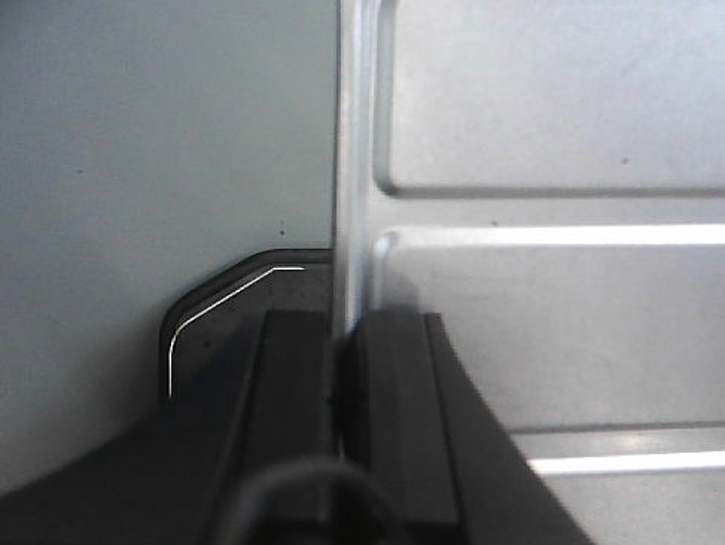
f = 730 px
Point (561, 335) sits 14 cm from the camera.
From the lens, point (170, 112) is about 88 cm away.
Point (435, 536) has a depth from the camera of 7 cm.
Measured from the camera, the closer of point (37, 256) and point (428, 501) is point (428, 501).
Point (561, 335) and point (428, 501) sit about 7 cm from each other.
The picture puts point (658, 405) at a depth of 14 cm.
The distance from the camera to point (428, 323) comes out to 11 cm.
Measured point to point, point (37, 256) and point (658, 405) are 87 cm apart.
